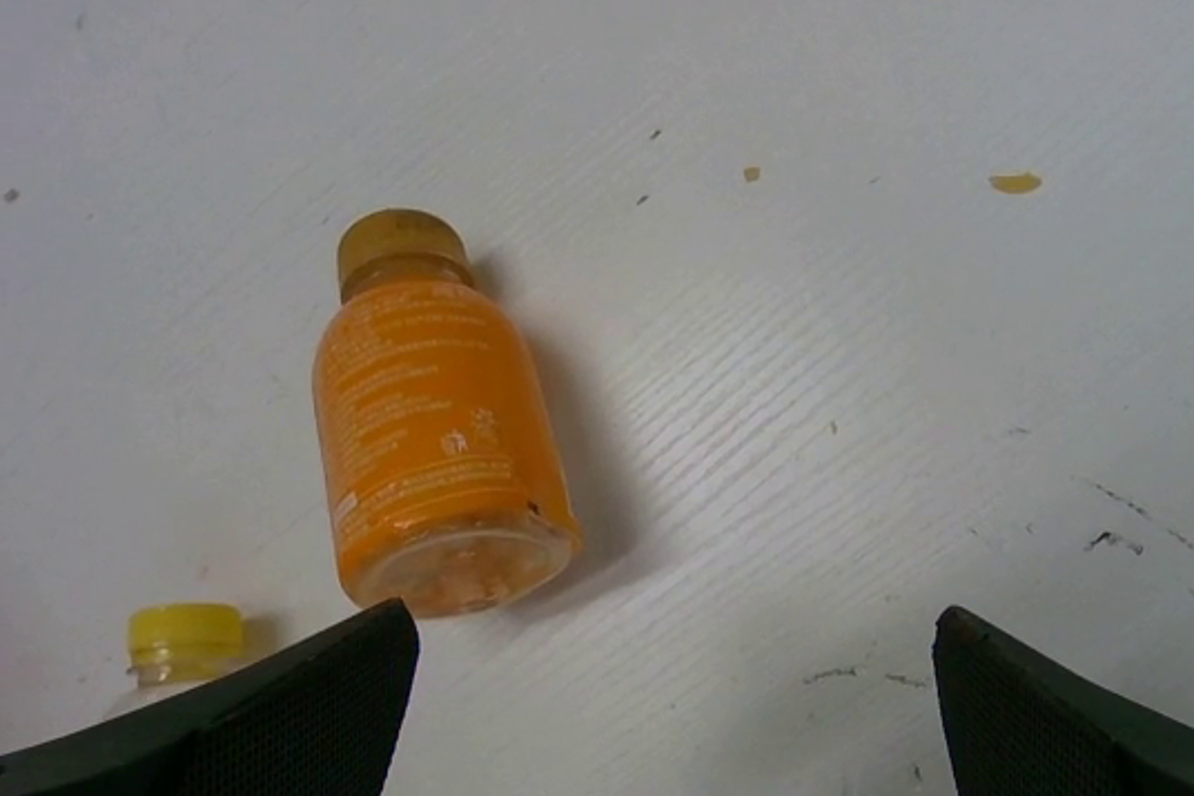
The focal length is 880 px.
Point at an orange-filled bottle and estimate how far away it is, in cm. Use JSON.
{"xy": [448, 502], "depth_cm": 20.8}
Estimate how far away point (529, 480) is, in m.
0.22
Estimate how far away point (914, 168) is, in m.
0.26
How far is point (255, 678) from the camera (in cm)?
10.8
